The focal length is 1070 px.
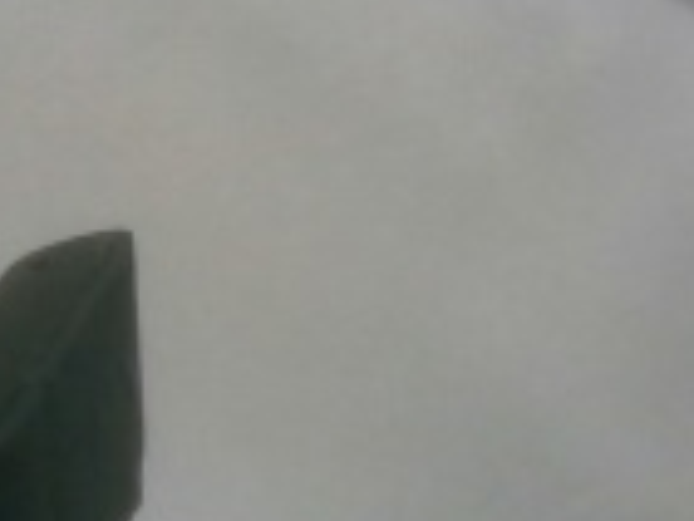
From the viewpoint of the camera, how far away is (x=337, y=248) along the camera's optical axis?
22.2cm

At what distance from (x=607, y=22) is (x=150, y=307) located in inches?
4.84

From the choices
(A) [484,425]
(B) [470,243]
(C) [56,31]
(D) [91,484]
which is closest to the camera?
(D) [91,484]

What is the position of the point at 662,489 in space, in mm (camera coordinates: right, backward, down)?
(55, -188, 40)

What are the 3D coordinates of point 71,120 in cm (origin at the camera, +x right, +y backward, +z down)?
(-6.5, -25.0, -3.3)

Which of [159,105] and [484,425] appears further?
[159,105]

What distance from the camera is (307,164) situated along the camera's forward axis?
9.24 inches

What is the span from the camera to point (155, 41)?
10.26 inches

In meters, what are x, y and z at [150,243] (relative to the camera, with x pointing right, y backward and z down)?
(-0.042, -0.229, -0.004)

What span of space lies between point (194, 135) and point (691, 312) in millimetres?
114

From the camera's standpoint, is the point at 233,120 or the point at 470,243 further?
the point at 233,120

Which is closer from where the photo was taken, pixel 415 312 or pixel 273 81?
pixel 415 312

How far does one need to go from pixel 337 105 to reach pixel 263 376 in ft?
0.226

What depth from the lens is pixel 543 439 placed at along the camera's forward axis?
0.639ft

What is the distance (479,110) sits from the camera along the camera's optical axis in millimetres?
238

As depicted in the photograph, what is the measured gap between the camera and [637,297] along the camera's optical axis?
0.208 metres

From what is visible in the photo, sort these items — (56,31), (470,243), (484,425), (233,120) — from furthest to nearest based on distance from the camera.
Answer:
(56,31)
(233,120)
(470,243)
(484,425)

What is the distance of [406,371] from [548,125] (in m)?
0.066

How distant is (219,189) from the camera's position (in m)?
0.234

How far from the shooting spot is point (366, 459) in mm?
197

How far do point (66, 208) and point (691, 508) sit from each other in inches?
5.60

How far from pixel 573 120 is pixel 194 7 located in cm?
9.9

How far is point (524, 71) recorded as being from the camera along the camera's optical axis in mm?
242
